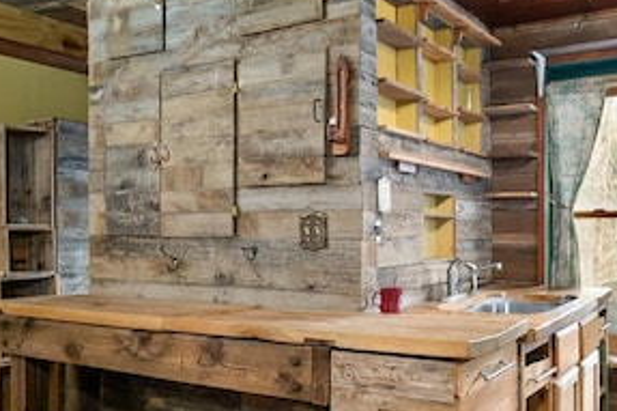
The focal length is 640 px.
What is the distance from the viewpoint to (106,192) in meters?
3.01

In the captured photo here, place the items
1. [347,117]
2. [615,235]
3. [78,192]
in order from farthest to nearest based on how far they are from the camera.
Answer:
[78,192], [615,235], [347,117]

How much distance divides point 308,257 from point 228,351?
56cm

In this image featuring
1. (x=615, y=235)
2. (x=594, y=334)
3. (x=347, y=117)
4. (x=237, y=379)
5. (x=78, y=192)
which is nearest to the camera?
(x=237, y=379)

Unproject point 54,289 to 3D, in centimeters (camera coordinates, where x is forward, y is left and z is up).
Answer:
(415, 161, -55)

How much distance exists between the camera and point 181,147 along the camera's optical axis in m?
2.77

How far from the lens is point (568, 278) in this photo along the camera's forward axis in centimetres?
332

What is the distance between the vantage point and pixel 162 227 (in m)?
2.80

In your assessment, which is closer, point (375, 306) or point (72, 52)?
point (375, 306)

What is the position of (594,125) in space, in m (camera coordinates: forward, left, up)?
(3.33, -1.51, 0.41)

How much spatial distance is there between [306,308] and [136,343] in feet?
1.99

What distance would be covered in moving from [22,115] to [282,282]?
9.40 ft

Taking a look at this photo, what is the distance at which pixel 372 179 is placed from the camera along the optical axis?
7.66 ft

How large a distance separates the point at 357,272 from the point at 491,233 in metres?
1.55

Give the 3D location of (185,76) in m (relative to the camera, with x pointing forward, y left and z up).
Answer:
(2.78, 0.50, 0.53)

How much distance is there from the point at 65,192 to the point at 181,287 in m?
1.83

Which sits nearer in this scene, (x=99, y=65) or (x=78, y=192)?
(x=99, y=65)

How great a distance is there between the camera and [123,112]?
2.98m

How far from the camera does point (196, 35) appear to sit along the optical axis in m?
2.77

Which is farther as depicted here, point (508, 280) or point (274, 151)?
point (508, 280)

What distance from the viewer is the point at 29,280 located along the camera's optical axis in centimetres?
412

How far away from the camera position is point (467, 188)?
331cm

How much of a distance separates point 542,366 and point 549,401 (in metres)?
0.15
